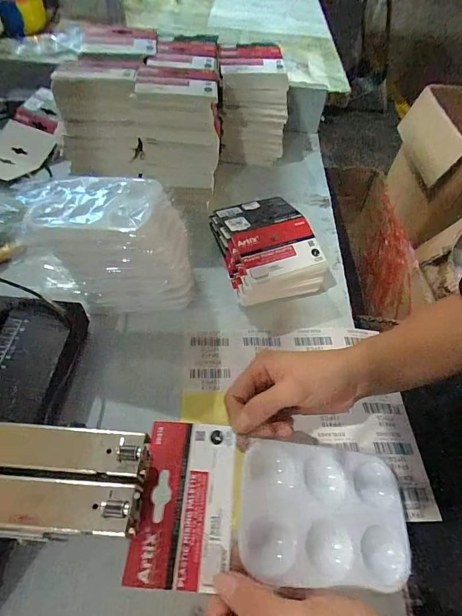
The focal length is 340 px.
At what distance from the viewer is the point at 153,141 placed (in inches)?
18.13

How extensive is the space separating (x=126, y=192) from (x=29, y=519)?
275 mm

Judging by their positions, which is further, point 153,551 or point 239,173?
point 239,173

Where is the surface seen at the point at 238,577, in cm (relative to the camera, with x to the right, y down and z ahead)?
(0.5, 16.3, 20.8)

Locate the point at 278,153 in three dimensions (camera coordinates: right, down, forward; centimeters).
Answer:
(8.3, -26.8, 59.5)

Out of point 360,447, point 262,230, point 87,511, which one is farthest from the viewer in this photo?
point 262,230

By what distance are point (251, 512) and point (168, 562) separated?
0.195 feet

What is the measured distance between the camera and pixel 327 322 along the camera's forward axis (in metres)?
0.42

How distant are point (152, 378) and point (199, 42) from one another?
51.2cm

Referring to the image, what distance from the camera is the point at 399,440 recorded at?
1.137 ft

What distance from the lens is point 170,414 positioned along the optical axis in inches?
13.40

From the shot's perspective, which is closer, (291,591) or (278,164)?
(291,591)

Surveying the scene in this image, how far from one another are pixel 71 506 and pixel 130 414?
0.483ft

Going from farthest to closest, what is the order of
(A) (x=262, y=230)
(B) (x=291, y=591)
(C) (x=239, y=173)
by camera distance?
(C) (x=239, y=173) > (A) (x=262, y=230) > (B) (x=291, y=591)

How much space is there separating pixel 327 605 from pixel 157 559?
0.10 m

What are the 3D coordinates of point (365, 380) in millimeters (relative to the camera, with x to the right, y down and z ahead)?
(108, 59, 278)

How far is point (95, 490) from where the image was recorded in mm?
196

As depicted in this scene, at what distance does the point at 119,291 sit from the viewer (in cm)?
37.6

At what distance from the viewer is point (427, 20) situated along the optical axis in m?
1.95

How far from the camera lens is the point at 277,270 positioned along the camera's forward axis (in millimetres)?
400

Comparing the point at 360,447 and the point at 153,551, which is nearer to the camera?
the point at 153,551

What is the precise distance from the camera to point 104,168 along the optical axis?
0.50 meters

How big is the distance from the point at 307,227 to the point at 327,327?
0.13 metres
